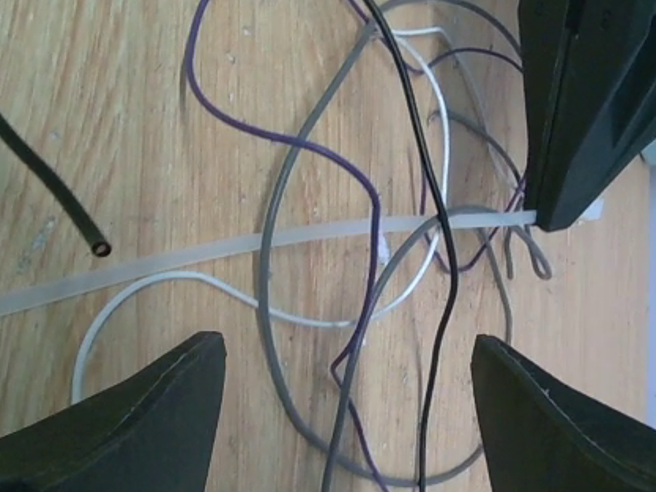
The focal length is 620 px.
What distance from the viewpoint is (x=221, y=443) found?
17.7 cm

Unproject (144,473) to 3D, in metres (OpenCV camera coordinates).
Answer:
(-0.028, 0.035, 0.094)

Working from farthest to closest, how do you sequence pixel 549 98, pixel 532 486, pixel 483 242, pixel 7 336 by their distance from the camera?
pixel 483 242, pixel 549 98, pixel 7 336, pixel 532 486

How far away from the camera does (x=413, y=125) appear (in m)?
0.252

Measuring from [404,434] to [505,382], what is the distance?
0.143 metres

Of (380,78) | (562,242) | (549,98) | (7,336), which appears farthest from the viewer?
(562,242)

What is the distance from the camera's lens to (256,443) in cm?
18.7

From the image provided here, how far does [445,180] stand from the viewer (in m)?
0.278

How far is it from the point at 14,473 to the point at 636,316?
58.1cm

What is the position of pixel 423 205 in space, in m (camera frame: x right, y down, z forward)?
(0.041, -0.017, 0.265)

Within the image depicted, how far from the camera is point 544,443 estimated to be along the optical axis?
93mm

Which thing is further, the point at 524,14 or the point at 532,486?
the point at 524,14

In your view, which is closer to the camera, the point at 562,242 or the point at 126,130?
the point at 126,130

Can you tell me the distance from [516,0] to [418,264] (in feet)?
0.582

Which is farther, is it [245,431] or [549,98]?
[549,98]

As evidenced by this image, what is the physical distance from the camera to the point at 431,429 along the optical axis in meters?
0.270

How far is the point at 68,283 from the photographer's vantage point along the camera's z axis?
0.144m

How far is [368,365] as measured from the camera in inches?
9.20

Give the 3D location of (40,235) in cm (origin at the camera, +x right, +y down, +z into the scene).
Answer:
(-6.3, -0.2, 14.0)

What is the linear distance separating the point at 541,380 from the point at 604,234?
410mm

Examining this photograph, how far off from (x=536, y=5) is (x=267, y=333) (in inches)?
5.55

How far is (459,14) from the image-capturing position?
0.958 feet

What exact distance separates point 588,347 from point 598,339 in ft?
0.076
